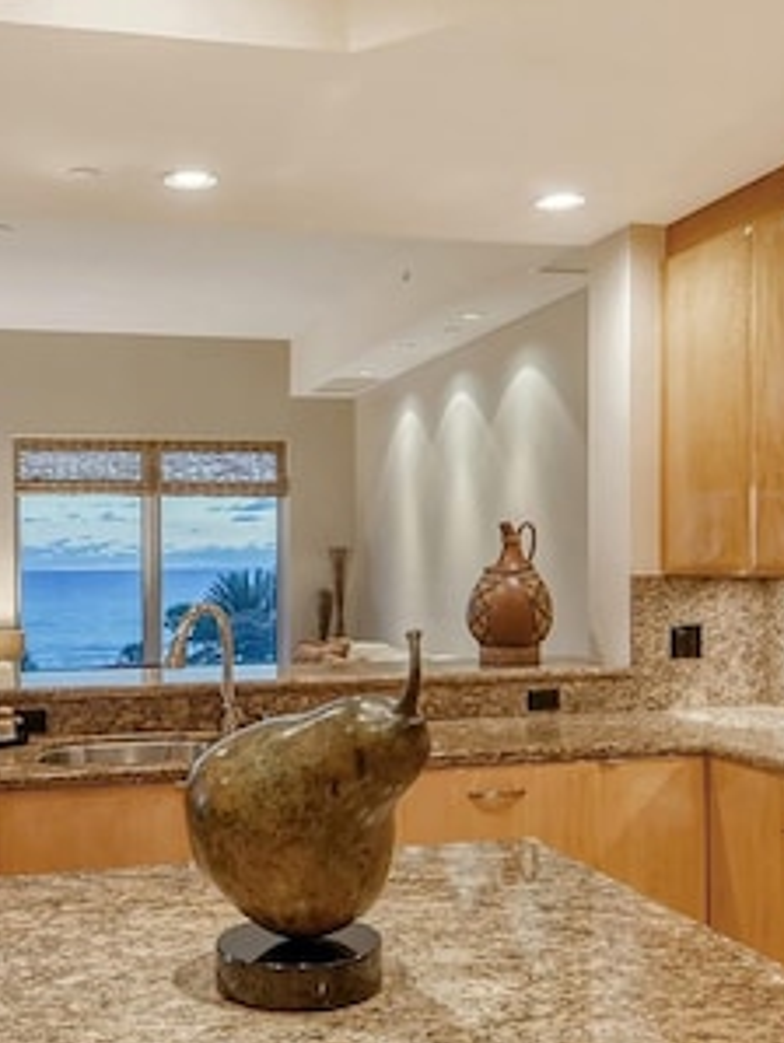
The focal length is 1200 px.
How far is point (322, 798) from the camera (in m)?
1.230
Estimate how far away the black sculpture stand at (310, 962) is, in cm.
128.3
